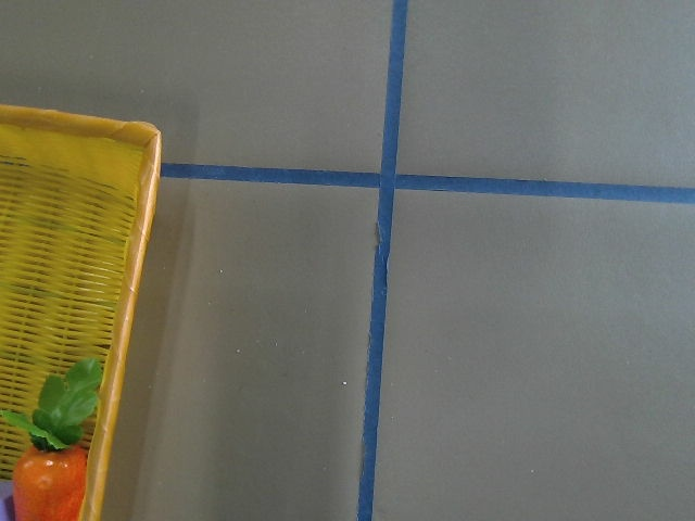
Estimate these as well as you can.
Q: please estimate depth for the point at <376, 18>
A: Depth: 350 mm.
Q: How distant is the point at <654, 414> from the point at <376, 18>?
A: Roughly 326 mm.
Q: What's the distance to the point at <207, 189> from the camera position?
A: Around 358 mm.
